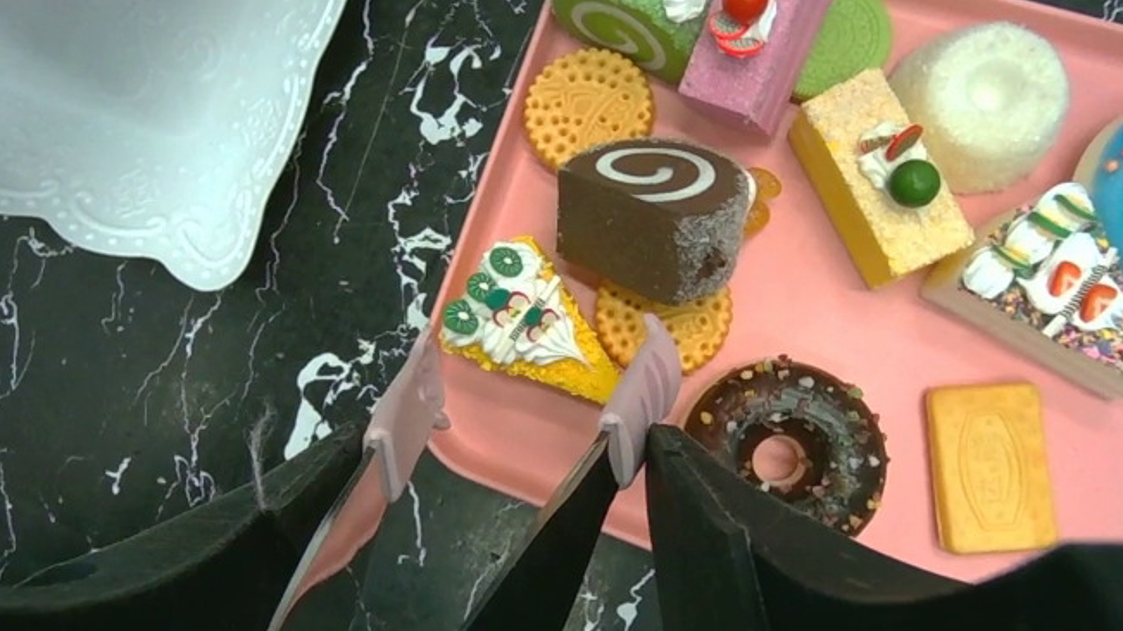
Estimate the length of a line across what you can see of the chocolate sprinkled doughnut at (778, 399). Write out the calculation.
Real span ≈ 6.0 cm
Opposite edges: (713, 385), (884, 481)
Span in the image = √((884 − 713)² + (481 − 385)²) = 196 px
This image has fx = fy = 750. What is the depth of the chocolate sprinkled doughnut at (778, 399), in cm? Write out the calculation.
Distance = focal length × real span ÷ span in the image = 750 × 6.0 ÷ 196 = 23.0 cm
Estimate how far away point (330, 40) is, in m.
0.30
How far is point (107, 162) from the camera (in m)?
0.30
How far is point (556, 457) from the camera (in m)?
0.28
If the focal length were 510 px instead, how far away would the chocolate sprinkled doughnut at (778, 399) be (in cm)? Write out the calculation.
Distance = focal length × real span ÷ span in the image = 510 × 6.0 ÷ 196 = 15.6 cm
